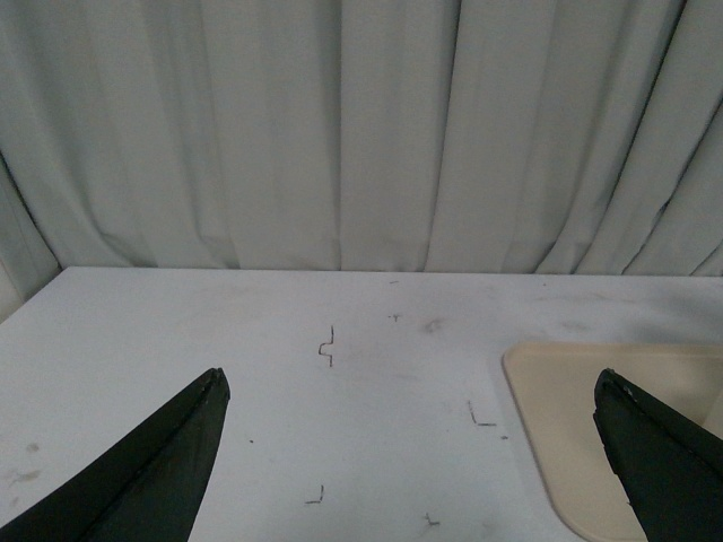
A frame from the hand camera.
Q1. I'd like the distance from the camera to pixel <573, 378>.
A1. Pixel <573, 378> sits about 46.4 centimeters away.

Q2. I'd like the distance from the camera to pixel <454, 62>.
A2. Pixel <454, 62> sits about 46.2 centimeters away.

Q3. I'd like the distance from the camera to pixel <277, 393>.
A3. Pixel <277, 393> sits about 44.1 centimeters away.

Q4. I'd like the distance from the camera to pixel <145, 224>.
A4. Pixel <145, 224> sits about 58.3 centimeters away.

Q5. I'd like the distance from the camera to pixel <390, 472>.
A5. Pixel <390, 472> sits about 36.4 centimeters away.

Q6. I'd like the distance from the camera to pixel <179, 346>.
A6. Pixel <179, 346> sits about 50.2 centimeters away.

Q7. Along the viewing direction, how far away is pixel <523, 280>?
A7. 63.4 centimeters, roughly.

